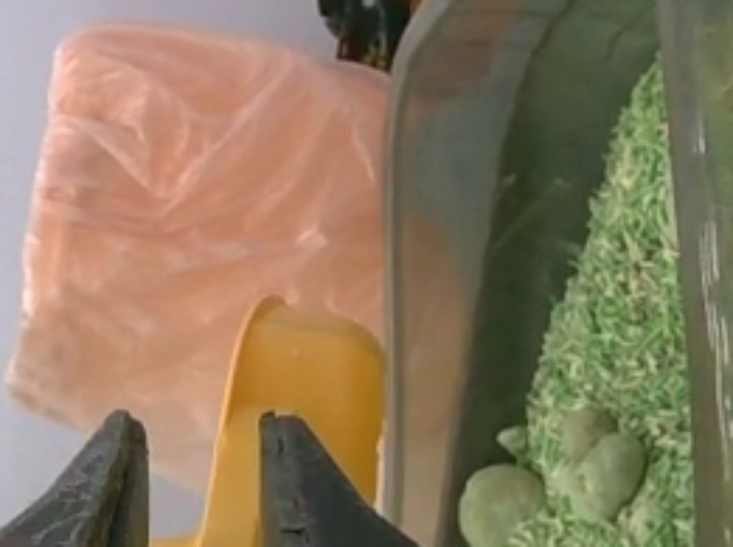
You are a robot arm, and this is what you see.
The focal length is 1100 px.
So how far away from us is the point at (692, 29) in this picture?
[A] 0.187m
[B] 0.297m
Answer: [A] 0.187m
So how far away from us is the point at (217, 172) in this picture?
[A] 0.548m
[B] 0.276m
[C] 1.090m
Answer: [A] 0.548m
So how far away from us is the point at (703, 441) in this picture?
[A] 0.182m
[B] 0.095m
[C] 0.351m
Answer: [A] 0.182m
